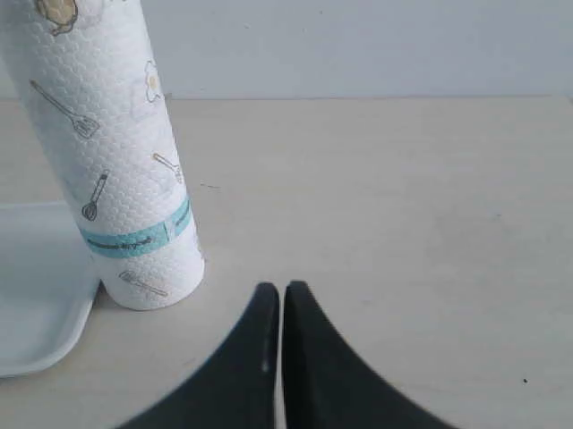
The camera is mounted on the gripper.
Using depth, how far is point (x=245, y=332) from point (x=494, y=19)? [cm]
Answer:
62.0 cm.
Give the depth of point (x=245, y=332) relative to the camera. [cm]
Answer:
8.8 cm.
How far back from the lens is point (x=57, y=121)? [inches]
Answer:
9.8 in.
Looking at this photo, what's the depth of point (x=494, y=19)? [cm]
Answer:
57.8 cm.
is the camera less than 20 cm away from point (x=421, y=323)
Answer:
No.
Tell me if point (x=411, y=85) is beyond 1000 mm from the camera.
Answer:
No.
